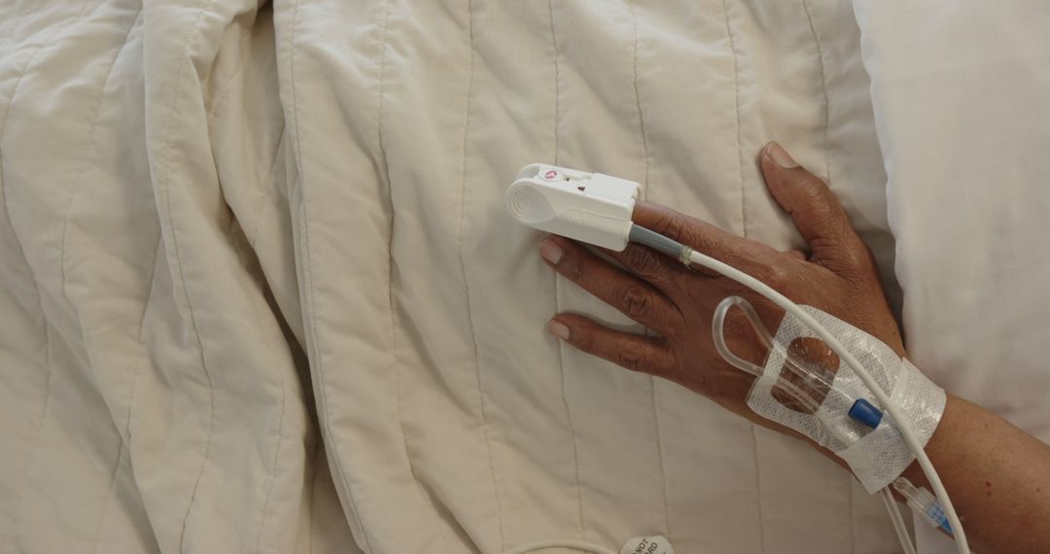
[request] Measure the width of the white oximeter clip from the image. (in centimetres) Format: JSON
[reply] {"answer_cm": 3.1}
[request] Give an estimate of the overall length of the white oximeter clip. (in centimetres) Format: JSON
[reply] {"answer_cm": 5.8}
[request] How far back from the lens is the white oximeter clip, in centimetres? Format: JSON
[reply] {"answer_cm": 51.4}
